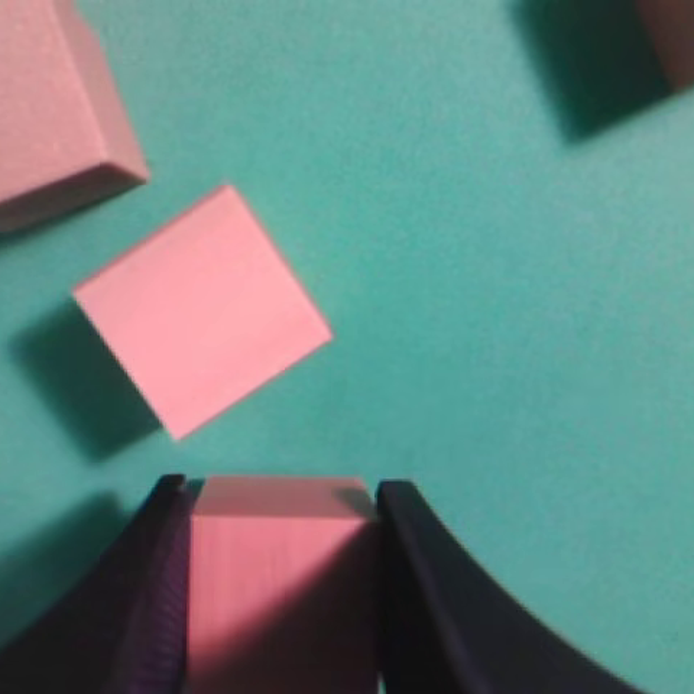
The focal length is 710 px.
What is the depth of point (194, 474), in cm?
14.3
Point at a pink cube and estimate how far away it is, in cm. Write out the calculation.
Location: (203, 311)
Endpoints: (123, 366), (281, 259)
Size in pixels = √((281 − 123)² + (366 − 259)²) = 191 px
Physical size ≈ 3.0 cm
Depth = focal length × physical size ÷ size in pixels = 710 × 3.0 ÷ 191 = 11.2 cm
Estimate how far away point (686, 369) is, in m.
0.140
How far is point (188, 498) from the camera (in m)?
0.109
